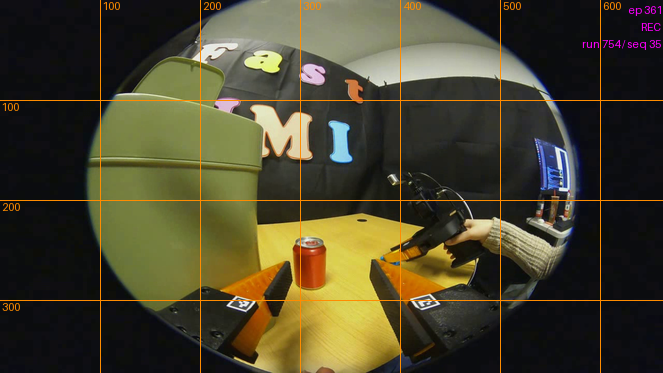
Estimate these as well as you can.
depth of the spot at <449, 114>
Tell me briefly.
Its depth is about 0.758m.
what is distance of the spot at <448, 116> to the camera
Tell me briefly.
Depth: 0.758m.
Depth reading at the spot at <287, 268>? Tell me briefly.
It's roughly 0.127m from the lens.
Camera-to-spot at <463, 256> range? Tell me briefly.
0.211m, roughly.
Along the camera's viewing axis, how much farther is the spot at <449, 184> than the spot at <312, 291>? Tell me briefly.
Roughly 0.523m.
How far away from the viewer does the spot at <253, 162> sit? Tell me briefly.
Depth: 0.114m.
